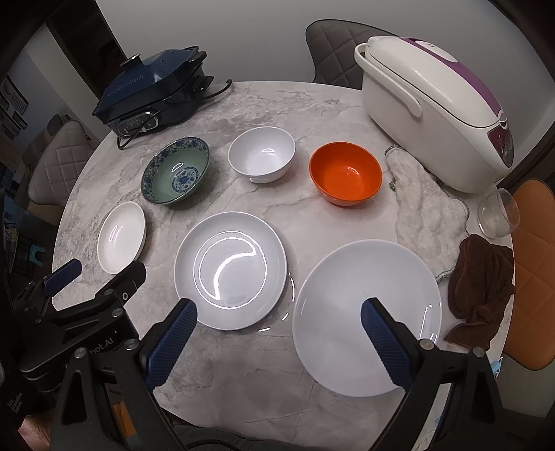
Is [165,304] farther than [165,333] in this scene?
Yes

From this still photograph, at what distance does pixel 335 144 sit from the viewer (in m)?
0.30

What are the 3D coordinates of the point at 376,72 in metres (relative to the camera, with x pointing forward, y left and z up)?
(0.225, -0.152, 0.259)

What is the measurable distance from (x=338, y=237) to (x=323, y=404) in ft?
0.82

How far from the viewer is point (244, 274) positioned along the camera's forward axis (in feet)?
1.00

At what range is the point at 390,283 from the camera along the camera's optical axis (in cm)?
27.2

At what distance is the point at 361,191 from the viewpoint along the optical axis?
1.015 ft

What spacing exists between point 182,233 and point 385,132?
418 mm

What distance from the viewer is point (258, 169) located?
35.7 centimetres

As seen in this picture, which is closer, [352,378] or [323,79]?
[352,378]

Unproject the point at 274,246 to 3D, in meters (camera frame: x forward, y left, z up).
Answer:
(0.305, 0.006, -0.009)

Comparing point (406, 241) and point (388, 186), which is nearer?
point (406, 241)

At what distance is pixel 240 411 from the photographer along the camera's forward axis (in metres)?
0.24

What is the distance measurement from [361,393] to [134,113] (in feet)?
2.41

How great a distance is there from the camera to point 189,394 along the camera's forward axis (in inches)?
9.83

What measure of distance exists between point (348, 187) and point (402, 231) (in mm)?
110

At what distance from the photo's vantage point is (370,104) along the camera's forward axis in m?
0.32

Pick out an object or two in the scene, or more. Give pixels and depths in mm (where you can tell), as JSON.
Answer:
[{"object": "orange bowl", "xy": [344, 177], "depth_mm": 324}, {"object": "brown cloth", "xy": [480, 294]}, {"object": "white bowl", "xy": [261, 154], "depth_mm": 364}, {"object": "white towel", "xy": [423, 207], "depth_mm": 274}, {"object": "blue-patterned green bowl", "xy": [174, 172], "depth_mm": 371}, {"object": "glass bowl", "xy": [498, 213]}]
